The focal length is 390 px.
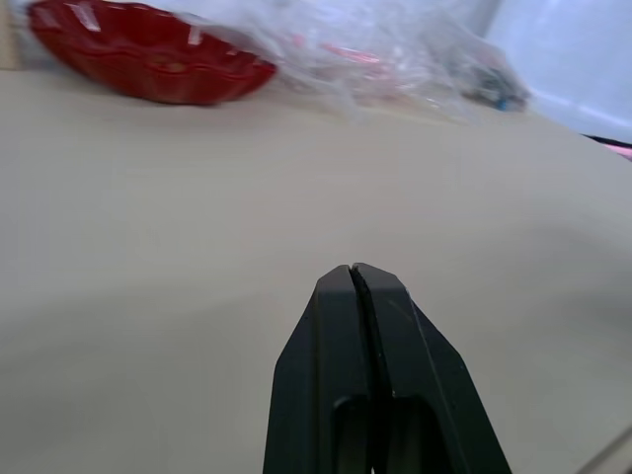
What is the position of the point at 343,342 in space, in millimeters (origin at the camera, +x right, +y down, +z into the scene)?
(4, 17, 64)

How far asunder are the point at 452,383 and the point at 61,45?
0.384m

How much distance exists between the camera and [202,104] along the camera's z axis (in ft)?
1.203

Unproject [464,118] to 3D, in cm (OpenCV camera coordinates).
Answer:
(21.2, -17.3, 55.9)

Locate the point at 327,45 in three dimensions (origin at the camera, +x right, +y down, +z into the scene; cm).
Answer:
(1.1, -21.8, 43.7)

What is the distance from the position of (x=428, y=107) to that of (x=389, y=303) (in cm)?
52.0

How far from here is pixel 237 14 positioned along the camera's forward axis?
453mm

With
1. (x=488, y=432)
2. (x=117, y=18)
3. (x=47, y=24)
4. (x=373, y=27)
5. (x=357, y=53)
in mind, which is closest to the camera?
(x=488, y=432)

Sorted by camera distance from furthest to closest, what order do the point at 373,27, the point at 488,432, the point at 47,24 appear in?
1. the point at 373,27
2. the point at 47,24
3. the point at 488,432

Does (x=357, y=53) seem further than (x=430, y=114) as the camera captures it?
No

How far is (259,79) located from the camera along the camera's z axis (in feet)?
1.236

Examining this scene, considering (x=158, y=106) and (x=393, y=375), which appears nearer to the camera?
(x=393, y=375)

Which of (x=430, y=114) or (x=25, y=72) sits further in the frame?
(x=430, y=114)

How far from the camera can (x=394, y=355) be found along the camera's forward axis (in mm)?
62

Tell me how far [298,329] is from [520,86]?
77.5 cm

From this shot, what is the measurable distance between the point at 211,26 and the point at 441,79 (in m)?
0.325

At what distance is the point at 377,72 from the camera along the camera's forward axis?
465 millimetres

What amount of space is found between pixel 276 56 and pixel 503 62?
0.486m

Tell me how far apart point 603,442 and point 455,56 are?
63.7 cm

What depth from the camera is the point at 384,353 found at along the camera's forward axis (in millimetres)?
62

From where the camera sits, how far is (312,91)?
1.418ft

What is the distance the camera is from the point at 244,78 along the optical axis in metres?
0.358

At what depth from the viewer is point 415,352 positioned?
63 mm
